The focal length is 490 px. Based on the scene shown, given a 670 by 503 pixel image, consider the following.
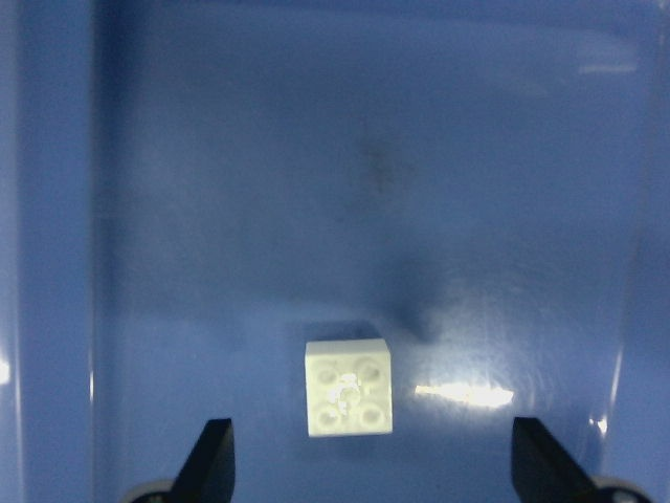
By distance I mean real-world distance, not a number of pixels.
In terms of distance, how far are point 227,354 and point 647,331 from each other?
16.9 centimetres

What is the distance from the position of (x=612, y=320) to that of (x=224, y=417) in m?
0.167

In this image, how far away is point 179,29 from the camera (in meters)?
0.184

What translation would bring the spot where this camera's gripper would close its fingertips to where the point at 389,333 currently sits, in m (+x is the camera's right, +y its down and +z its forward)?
(0.009, -0.024, 0.040)

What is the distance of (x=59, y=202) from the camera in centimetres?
17.9

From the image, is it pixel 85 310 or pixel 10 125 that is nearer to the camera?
pixel 10 125

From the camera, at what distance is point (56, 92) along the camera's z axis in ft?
0.566

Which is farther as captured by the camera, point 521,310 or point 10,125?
point 521,310

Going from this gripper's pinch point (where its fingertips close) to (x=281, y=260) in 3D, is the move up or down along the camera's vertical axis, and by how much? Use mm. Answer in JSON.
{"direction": "up", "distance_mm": 55}

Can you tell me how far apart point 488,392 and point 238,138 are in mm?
146

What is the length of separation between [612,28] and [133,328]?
0.224 m

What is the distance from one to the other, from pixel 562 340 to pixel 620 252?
0.043 m

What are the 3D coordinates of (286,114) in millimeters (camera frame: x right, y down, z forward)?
(-20, -54, 189)

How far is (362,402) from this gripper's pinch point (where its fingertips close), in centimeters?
2.3

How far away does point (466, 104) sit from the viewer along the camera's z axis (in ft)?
0.625

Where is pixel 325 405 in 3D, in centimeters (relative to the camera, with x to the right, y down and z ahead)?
(-0.5, 5.7, 18.2)

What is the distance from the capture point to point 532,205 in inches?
7.71

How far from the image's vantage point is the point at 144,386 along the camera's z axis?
20.1 cm

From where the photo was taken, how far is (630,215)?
197mm

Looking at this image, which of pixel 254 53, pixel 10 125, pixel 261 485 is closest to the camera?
pixel 10 125

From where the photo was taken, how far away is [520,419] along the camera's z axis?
0.143m

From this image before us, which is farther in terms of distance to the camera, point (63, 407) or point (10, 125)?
point (63, 407)

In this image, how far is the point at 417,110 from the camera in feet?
0.624

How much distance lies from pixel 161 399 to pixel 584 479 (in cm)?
15.8

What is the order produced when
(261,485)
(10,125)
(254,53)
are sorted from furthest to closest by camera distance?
(261,485) → (254,53) → (10,125)

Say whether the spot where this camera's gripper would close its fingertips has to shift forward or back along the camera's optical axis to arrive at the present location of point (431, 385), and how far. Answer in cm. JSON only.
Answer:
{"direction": "forward", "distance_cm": 4.4}

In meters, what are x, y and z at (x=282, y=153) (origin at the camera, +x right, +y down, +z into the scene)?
(-0.022, -0.039, 0.191)
